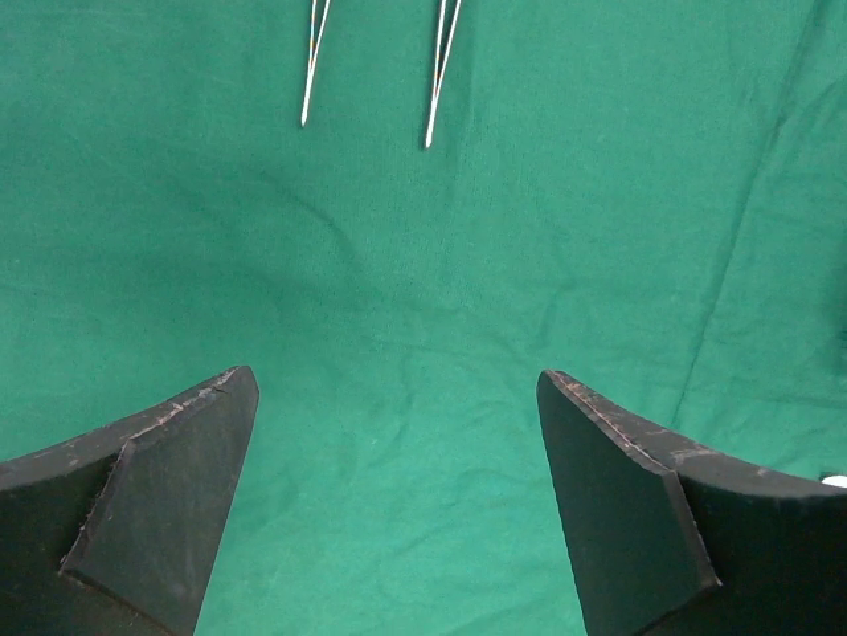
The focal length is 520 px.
Measured against the claw, the green cloth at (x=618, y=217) lies right.
Seen from the wrist camera, the thin metal instrument at (x=440, y=33) is offset from the fingertips by 1.7 centimetres right.
Looking down the gripper's axis, the fingertips are behind the thin metal instrument at (x=440, y=33) by 19.9 centimetres.
